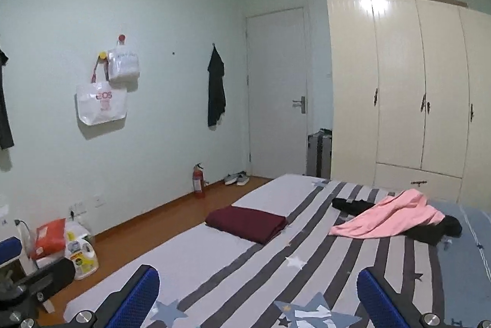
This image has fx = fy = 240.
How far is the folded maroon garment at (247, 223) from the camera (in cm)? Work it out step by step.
Actual span ≈ 30.7 cm
Opposite edges: (208, 213), (279, 232)
Span in pixels = √((279 - 208)² + (232 - 213)²) = 73 px
Distance from the camera = focal length × actual span / span in pixels = 240 × 30.7 / 73 = 100.9 cm
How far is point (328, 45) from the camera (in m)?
2.111
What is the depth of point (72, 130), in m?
1.328
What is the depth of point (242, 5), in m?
2.400
